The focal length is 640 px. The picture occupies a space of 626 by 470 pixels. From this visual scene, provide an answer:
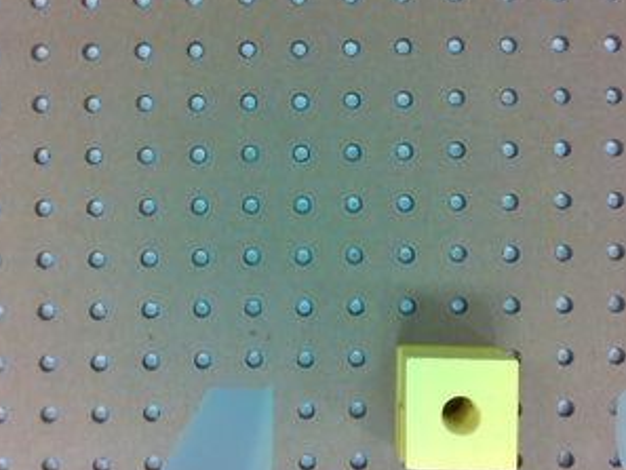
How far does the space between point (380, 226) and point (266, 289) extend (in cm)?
7.7

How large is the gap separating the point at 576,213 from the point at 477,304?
3.05 inches

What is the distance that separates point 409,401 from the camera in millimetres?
343

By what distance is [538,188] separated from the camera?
14.93 inches

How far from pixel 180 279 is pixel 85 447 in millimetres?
113

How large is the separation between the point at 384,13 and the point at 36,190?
22.8 cm

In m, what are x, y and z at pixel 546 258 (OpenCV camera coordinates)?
(0.136, 0.013, 0.380)

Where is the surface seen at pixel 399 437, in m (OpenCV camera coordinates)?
(0.049, 0.114, 0.367)

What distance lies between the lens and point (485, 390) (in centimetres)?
34.4

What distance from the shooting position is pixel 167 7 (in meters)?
0.381

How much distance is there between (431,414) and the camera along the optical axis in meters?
0.344

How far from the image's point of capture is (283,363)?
1.247 feet

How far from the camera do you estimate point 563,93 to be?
0.381 meters

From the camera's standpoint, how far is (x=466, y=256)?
380 mm

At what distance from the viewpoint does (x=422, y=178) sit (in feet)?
1.243

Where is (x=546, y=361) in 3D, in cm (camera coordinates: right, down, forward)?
(13.6, 7.3, 38.0)

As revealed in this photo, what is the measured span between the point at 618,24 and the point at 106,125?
0.997 feet

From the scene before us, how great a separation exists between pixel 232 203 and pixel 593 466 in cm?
26.0
